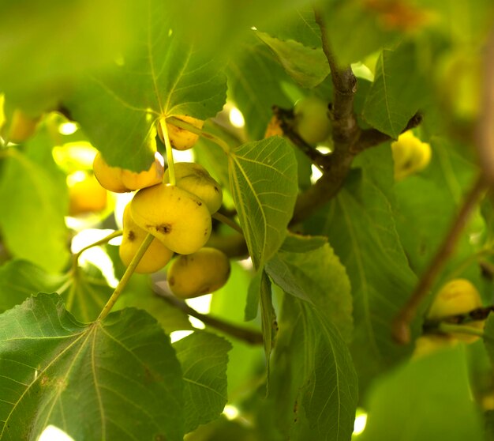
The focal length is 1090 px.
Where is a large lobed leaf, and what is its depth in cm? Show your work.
Position in the image: (368, 260)
Edges: (361, 156), (378, 371)
Size in the image = sqrt((378 - 361)^2 + (371 - 156)^2) = 216 px
True size ≈ 14.4 cm
Distance from the camera = focal length * true size / size in the image = 1090 * 14.4 / 216 = 72.7 cm
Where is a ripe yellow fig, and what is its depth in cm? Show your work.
Position in the image: (173, 216)
Edges: (136, 194), (208, 238)
Size in the image = sqrt((208 - 136)^2 + (238 - 194)^2) = 84 px
True size ≈ 4.1 cm
Distance from the camera = focal length * true size / size in the image = 1090 * 4.1 / 84 = 53.2 cm
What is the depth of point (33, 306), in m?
0.582
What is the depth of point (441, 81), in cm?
37.0
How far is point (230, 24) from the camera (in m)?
0.349
